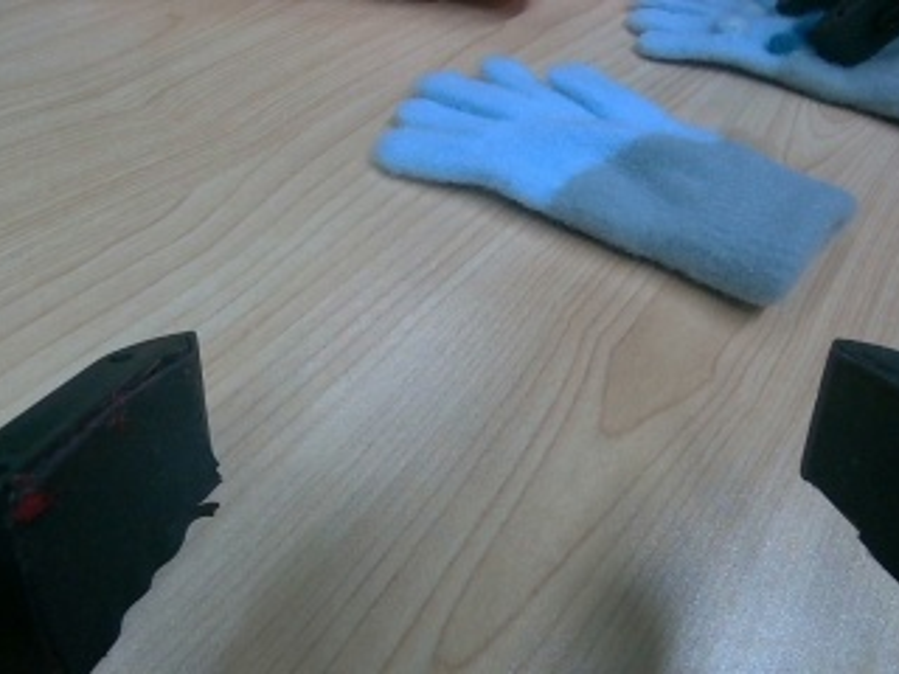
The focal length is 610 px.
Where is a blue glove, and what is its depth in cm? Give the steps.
Pixel: (563, 144)
Edge pixels: (418, 94), (827, 242)
Apparent size = sqrt((827 - 418)**2 + (242 - 94)**2) = 435 px
True size ~ 12.9 cm
Distance = focal length * true size / apparent size = 610 * 12.9 / 435 = 18.1 cm
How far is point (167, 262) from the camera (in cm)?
15.3
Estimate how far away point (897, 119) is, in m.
0.225
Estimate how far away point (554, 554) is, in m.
0.113
